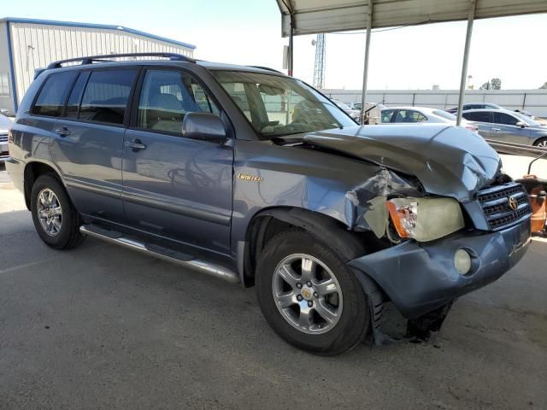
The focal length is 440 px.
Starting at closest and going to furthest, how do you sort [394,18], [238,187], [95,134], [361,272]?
[361,272]
[238,187]
[95,134]
[394,18]

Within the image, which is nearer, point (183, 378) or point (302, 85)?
point (183, 378)

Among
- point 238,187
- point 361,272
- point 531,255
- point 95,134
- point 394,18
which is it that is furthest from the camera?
point 394,18

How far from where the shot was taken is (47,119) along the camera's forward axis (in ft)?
15.1

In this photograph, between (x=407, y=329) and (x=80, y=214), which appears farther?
(x=80, y=214)

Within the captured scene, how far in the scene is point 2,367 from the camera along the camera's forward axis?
268 cm

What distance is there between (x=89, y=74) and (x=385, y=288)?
3562 millimetres

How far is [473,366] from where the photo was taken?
275 centimetres

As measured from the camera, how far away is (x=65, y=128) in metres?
4.32

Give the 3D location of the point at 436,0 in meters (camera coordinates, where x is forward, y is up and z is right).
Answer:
(7.04, 3.30, 2.62)

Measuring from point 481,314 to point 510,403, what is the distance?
1111 mm

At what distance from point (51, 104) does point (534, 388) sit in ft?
16.1

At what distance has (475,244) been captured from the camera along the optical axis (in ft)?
8.34

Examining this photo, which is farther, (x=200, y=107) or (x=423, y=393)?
(x=200, y=107)

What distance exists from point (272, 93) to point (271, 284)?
177 centimetres

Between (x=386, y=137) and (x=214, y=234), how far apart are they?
1.43 m

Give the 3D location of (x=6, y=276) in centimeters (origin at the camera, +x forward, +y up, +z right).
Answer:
(410, -67, -250)

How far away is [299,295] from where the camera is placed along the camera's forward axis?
287 cm

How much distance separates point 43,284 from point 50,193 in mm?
1202

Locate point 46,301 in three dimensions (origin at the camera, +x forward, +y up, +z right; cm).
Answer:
(357, -79, -185)

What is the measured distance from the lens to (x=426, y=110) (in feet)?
45.5

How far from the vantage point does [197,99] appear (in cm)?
342

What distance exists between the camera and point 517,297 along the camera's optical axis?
3.75 meters
